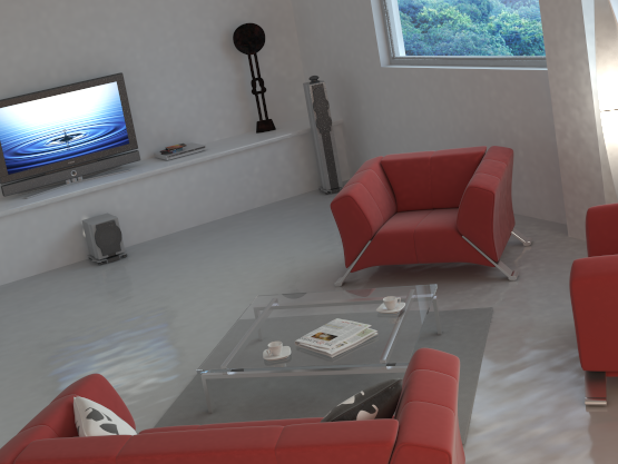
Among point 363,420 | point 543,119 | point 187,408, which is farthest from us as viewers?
point 543,119

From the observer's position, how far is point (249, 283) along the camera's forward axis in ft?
24.9

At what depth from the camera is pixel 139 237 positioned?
925 centimetres

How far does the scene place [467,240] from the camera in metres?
6.75

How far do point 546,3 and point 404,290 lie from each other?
2.38m

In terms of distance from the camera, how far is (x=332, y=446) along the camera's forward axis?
135 inches

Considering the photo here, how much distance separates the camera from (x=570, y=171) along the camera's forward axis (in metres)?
7.19

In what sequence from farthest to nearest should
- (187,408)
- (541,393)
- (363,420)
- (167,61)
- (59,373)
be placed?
(167,61) > (59,373) > (187,408) > (541,393) > (363,420)

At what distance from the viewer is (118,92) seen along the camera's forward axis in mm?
9285

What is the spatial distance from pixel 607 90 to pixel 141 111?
4903 millimetres

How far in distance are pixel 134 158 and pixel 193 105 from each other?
3.00 ft

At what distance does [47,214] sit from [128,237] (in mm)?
817

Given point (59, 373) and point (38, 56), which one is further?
point (38, 56)

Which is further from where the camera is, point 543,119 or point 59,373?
point 543,119

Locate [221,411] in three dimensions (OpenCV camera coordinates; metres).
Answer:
(-0.49, 0.98, 5.50)

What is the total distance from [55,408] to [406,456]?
159cm

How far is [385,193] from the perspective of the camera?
291 inches

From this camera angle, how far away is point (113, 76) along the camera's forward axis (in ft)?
30.3

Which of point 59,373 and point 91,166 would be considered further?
point 91,166

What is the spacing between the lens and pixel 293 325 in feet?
19.0

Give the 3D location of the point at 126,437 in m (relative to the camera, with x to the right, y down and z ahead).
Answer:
(-0.69, 0.77, 3.74)

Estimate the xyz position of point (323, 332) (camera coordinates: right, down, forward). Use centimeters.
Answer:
(8, 55, 552)

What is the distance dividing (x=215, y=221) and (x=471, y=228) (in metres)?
3.49
